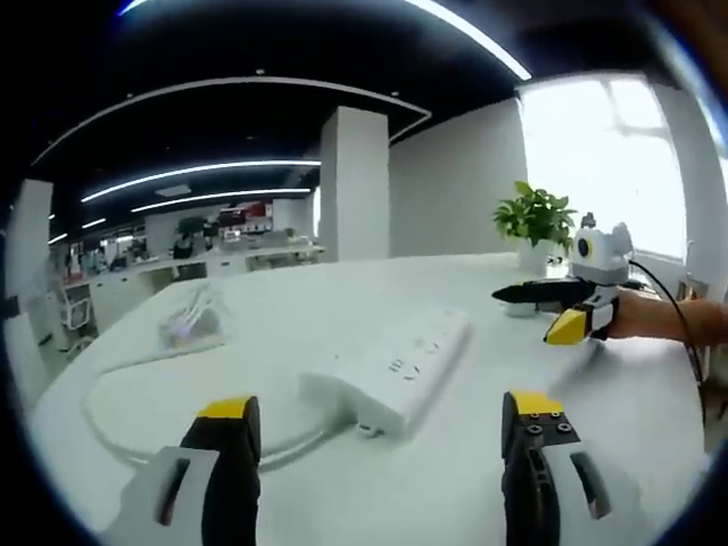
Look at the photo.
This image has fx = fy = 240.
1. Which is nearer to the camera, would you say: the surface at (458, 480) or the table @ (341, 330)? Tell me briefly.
The surface at (458, 480) is in front.
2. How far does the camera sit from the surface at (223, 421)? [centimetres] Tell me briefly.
I'd say 7.0 cm.
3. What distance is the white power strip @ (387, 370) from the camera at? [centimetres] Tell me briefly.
It's 17.2 cm away.
